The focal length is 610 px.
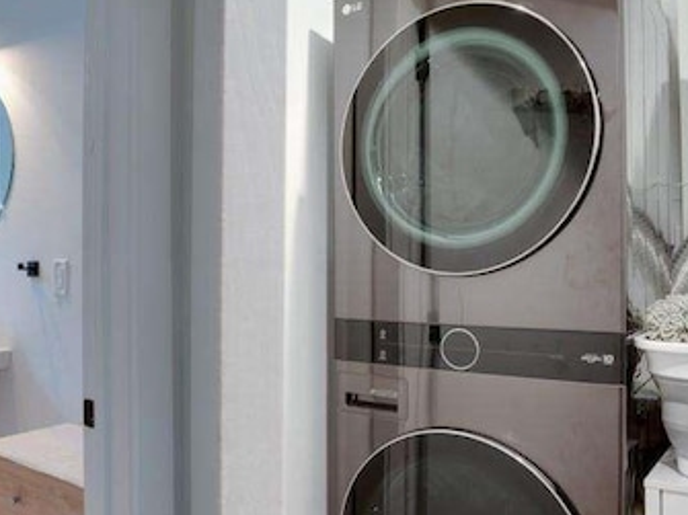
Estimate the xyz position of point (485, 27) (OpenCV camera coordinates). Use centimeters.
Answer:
(32, -53, 145)

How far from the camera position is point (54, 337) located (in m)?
2.18

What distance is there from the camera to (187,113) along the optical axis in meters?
0.70

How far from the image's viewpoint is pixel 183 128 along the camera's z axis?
2.36 ft

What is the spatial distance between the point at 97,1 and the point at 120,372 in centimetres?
65

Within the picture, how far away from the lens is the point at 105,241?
1.01m

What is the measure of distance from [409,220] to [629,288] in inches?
20.0

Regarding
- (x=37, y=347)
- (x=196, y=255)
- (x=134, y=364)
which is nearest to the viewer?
(x=196, y=255)

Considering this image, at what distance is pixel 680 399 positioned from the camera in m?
1.27

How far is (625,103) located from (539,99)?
0.57ft

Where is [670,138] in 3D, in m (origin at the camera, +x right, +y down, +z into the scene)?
(0.94, -0.34, 1.85)

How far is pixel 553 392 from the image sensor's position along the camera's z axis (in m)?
1.33

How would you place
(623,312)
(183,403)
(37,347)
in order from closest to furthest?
1. (183,403)
2. (623,312)
3. (37,347)

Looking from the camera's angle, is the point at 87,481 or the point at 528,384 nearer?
the point at 87,481

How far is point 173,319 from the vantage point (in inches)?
30.7

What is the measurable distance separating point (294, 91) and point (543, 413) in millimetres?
1014

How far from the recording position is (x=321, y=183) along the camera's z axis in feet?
5.83

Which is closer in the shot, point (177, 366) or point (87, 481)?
point (177, 366)

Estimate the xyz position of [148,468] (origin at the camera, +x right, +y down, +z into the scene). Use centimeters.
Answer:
(-27, 29, 82)

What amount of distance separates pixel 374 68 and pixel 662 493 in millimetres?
1150

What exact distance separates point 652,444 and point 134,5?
1490mm

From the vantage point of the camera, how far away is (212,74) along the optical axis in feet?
1.38

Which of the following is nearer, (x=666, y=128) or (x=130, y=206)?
(x=130, y=206)
